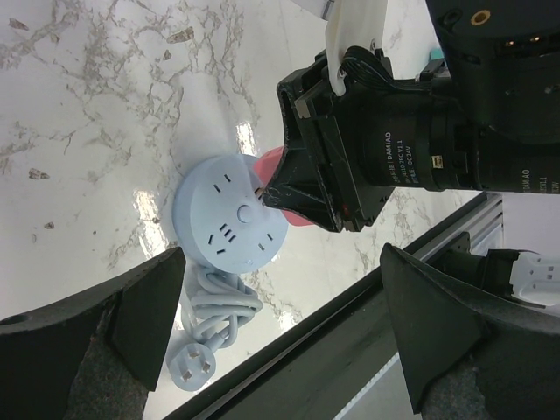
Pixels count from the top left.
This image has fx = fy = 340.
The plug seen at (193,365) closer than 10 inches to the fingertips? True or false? True
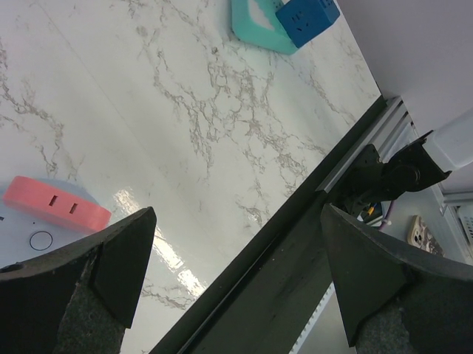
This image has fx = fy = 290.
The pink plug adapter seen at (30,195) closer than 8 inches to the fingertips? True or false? True
